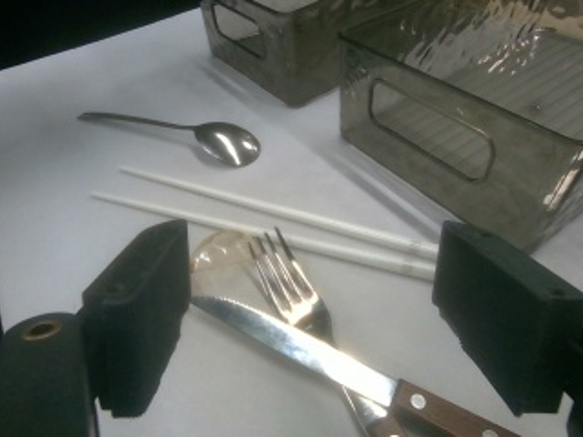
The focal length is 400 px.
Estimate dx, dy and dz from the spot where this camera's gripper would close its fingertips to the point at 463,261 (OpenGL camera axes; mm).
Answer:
(34, -3, 23)

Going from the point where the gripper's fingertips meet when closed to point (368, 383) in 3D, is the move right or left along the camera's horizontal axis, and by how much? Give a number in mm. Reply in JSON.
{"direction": "right", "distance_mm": 28}

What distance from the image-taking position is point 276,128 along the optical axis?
313 mm

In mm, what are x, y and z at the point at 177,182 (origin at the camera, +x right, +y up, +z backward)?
(-80, 25, -274)

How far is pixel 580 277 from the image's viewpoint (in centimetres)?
20.6

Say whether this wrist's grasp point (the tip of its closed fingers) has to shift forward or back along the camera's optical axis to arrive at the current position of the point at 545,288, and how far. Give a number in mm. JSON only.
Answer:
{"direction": "back", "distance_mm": 42}

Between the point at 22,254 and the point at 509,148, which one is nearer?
the point at 509,148

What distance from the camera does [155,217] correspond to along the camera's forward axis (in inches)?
10.08

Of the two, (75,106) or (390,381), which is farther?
(75,106)

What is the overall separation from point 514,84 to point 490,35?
0.054 m

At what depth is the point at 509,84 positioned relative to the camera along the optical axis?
0.322 meters

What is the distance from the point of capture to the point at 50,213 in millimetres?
266

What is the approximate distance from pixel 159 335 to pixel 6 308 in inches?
7.73

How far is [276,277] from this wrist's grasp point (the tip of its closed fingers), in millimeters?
108

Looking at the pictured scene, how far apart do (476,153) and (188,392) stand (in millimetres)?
230

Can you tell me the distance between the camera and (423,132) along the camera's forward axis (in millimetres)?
290

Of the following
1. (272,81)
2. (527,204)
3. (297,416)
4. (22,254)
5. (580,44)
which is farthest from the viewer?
(580,44)

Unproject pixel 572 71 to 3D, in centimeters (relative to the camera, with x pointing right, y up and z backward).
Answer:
(22.8, 11.9, -32.8)

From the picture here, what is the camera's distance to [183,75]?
1.252ft

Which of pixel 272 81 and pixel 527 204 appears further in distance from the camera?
pixel 272 81

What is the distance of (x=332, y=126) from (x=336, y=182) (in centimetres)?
6.4

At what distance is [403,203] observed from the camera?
0.249 m

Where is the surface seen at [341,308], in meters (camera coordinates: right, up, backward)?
(0.025, -0.046, -0.203)

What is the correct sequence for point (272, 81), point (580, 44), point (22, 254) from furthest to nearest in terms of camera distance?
point (580, 44) > point (272, 81) > point (22, 254)

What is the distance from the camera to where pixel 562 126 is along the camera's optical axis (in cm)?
28.4

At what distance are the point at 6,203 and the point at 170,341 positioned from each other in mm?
268

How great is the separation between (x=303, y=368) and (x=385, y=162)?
146 millimetres
